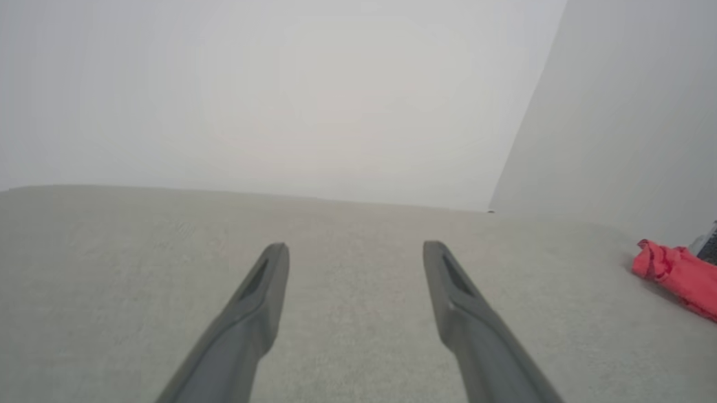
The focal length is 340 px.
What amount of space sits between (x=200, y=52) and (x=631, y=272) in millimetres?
729

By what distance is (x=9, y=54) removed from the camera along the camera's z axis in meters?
0.510

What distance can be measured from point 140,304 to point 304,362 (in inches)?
5.74

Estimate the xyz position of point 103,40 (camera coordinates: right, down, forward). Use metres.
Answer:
(-0.412, -0.260, 0.527)

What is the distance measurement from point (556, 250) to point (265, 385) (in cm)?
40.1

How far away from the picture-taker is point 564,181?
84.0 centimetres

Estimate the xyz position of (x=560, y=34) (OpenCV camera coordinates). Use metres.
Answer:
(0.410, -0.341, 0.668)

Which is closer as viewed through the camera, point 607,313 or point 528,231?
point 607,313

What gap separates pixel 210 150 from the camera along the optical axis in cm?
63.8

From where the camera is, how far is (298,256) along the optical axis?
35.8 centimetres

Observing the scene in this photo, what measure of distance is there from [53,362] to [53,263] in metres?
0.129

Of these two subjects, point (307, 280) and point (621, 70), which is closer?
point (307, 280)

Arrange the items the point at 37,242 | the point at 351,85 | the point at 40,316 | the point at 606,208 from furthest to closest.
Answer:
the point at 606,208 > the point at 351,85 > the point at 37,242 > the point at 40,316

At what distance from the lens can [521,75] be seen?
68.8 cm

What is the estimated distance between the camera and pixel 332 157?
69.2 centimetres

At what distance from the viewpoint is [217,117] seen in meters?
0.615

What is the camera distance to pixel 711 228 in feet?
3.277
